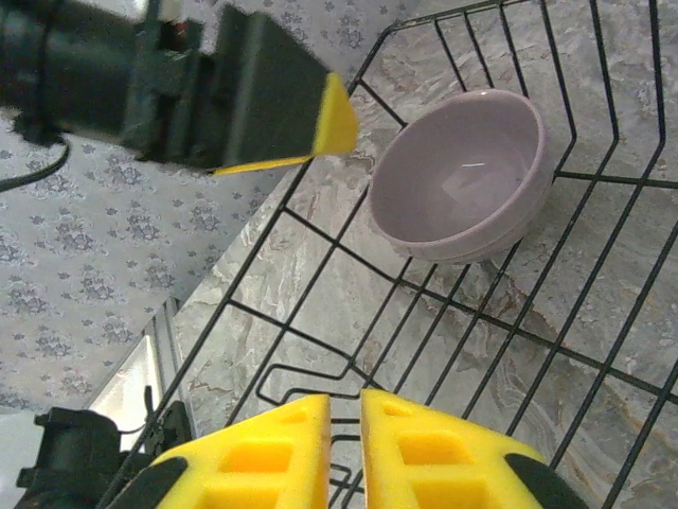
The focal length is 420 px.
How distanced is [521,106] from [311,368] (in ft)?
0.880

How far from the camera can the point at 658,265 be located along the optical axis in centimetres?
21.6

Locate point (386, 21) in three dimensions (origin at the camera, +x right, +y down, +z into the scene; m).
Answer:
(0.067, -0.345, 0.608)

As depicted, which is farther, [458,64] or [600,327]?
[458,64]

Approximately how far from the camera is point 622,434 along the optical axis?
0.682 ft

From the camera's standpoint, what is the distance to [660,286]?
22.6 cm

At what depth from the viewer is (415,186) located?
30.0 centimetres

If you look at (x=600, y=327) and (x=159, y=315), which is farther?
(x=159, y=315)

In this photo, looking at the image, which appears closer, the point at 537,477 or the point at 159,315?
the point at 537,477

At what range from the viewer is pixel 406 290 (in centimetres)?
34.5

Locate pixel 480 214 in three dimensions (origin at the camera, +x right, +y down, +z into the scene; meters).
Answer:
(0.095, -0.027, 0.280)

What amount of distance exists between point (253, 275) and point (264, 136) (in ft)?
1.218

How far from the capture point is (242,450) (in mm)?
71

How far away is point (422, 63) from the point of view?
488mm

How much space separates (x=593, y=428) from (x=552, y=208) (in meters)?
0.146

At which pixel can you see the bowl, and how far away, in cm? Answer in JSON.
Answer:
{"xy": [461, 175], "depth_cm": 29.7}

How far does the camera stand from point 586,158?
0.953 feet

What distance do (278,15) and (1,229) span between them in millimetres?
450
